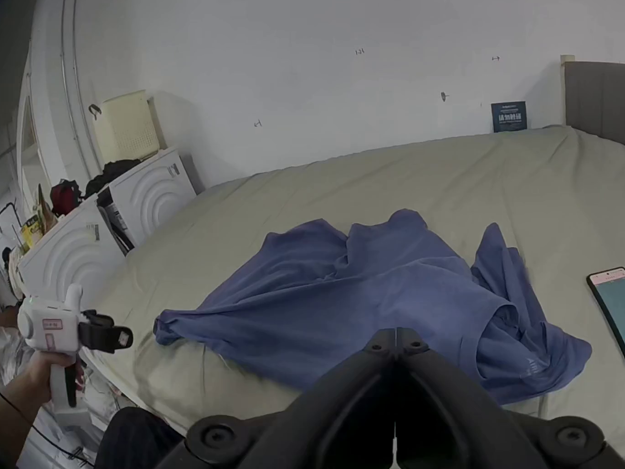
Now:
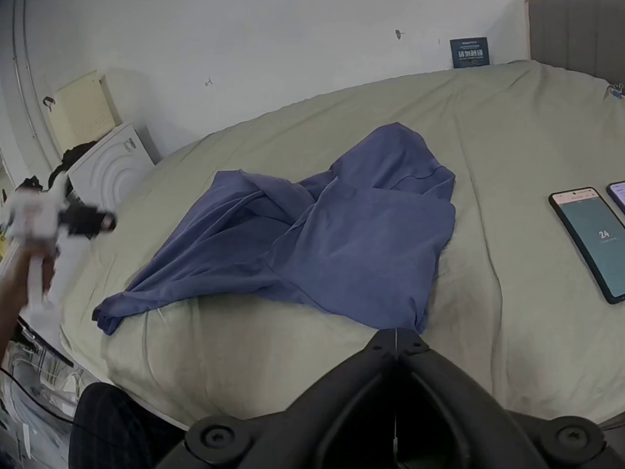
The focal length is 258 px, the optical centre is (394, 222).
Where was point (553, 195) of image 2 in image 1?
[590, 275]
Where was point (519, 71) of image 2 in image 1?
[557, 139]
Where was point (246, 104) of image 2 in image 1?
[294, 150]
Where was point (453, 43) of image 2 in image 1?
[494, 107]
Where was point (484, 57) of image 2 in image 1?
[522, 120]
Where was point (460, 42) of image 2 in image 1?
[500, 106]
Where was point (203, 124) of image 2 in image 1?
[249, 162]
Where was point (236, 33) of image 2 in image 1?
[289, 80]
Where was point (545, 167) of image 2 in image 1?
[583, 247]
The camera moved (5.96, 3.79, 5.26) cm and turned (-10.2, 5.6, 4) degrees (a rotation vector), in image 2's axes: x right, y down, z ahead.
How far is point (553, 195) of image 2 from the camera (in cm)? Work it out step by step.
Same point in image 1: (590, 275)
Lens distortion: too large to triangulate
Estimated depth ~ 29.7 cm
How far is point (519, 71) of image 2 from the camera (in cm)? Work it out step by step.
Same point in image 1: (557, 139)
Lens distortion: too large to triangulate
Estimated depth ~ 71.8 cm
